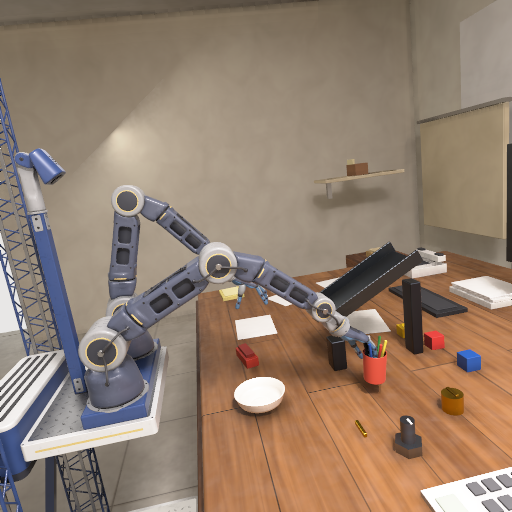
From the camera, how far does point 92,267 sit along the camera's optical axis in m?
4.16

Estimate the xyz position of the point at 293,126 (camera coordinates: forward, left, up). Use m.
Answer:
(4.208, -0.413, 1.427)

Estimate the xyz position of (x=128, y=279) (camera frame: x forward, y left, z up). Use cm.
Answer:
(122.1, 40.8, -7.5)

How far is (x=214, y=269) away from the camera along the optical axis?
966 millimetres

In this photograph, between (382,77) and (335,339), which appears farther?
(382,77)

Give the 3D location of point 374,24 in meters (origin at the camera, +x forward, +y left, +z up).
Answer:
(4.138, -1.284, 2.509)

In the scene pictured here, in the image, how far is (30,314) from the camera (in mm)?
4148

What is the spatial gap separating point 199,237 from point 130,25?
3530 millimetres

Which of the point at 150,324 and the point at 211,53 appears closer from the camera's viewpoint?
the point at 150,324

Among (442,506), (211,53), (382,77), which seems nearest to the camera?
(442,506)

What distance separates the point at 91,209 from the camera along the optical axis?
13.264 feet

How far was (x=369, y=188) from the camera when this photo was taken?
14.696 feet

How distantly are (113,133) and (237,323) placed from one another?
2.94 meters

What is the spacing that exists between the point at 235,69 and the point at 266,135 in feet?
2.42

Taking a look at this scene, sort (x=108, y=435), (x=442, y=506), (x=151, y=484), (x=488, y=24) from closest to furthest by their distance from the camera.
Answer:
(x=442, y=506), (x=108, y=435), (x=151, y=484), (x=488, y=24)

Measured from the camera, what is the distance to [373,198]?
4.51 meters

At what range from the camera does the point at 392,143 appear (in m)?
4.42

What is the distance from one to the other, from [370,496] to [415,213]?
4.29 metres

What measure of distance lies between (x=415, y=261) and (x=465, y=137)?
2.65m

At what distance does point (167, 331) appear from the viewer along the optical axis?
3.99 metres

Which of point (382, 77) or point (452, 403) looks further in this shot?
point (382, 77)

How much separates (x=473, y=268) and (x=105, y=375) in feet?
6.89

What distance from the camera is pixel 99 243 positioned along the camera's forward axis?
162.24 inches
